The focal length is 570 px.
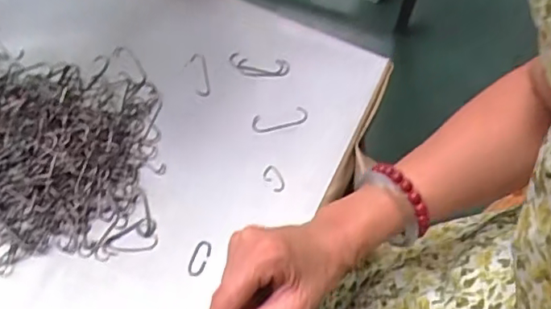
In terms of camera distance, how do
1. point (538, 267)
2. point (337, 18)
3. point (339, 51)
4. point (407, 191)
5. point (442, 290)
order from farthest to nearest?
point (337, 18)
point (339, 51)
point (442, 290)
point (407, 191)
point (538, 267)

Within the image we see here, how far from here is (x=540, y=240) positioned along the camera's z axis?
30.5 cm

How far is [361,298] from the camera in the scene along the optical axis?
48.9 centimetres

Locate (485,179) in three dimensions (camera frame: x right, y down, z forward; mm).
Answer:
(155, 18, 417)

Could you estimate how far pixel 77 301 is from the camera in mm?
438

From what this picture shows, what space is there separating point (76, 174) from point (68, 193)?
17mm

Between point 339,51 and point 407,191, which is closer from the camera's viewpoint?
point 407,191

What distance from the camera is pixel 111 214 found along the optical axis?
46.4 centimetres

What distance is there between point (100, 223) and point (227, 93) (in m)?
0.159

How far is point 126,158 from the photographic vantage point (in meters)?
0.479

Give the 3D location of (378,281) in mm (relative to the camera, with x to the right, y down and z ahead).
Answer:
(89, 110, 491)

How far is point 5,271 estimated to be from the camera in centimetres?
44.8

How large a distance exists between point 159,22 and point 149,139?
11.7 centimetres

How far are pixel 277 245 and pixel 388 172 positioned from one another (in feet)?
0.360

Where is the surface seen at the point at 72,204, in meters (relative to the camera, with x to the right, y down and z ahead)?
(-0.164, 0.041, 0.456)

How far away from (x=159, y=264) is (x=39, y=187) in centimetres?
11.3

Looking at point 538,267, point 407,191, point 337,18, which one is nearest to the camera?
point 538,267

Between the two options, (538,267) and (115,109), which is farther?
(115,109)

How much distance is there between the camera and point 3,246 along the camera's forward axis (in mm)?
450

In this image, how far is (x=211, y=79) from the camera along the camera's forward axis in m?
0.512

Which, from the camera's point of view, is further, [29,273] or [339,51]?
[339,51]

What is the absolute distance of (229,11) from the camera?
0.530 meters
